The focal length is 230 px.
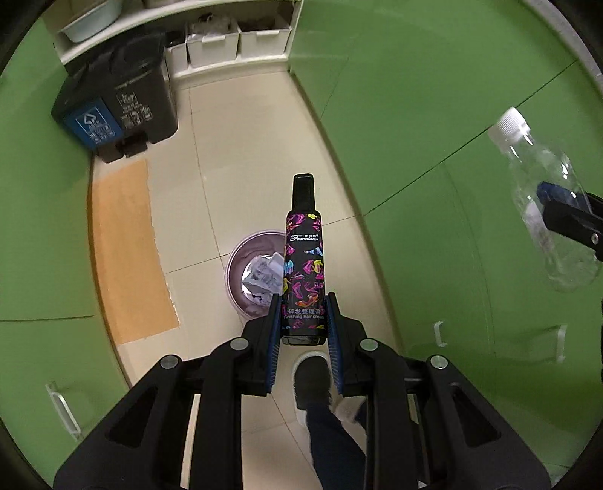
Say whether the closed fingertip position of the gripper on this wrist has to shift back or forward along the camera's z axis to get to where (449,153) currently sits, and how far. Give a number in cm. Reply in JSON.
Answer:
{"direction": "forward", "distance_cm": 21.1}

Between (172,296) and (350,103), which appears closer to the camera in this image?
(350,103)

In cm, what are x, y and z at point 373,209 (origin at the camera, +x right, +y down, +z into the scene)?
(21.6, -10.3, 66.5)

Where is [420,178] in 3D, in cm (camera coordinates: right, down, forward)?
(25.8, -14.1, 44.0)

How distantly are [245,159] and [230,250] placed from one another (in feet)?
1.049

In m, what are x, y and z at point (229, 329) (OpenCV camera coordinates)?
(-0.213, 0.255, 0.636)

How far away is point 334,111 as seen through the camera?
665 mm

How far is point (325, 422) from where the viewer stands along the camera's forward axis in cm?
49.9

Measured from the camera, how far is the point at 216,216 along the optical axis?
69.3cm

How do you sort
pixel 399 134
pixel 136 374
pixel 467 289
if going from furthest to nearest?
pixel 136 374 > pixel 399 134 > pixel 467 289

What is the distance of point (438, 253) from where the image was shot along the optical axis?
1.484 ft

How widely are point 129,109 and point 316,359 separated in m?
0.973

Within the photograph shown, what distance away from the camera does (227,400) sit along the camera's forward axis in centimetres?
5.0

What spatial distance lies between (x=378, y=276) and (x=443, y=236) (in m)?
0.357

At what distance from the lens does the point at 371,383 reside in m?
0.062

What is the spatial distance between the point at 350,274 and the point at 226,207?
45.5cm

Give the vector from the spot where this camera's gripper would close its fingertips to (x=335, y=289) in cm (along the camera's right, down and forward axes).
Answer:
(10.9, 10.9, 59.0)

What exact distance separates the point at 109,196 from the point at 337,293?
88.8 cm

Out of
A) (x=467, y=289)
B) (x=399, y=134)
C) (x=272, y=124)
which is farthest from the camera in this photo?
(x=272, y=124)

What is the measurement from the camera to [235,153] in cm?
74.5

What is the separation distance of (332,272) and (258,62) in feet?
3.080

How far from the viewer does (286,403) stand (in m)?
0.619

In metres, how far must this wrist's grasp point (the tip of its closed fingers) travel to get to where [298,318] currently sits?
0.022

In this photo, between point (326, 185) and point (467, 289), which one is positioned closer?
point (467, 289)

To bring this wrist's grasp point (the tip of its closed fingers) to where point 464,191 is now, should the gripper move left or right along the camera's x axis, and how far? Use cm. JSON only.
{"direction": "right", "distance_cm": 29.9}

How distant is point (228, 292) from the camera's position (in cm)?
47.0

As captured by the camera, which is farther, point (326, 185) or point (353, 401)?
point (326, 185)
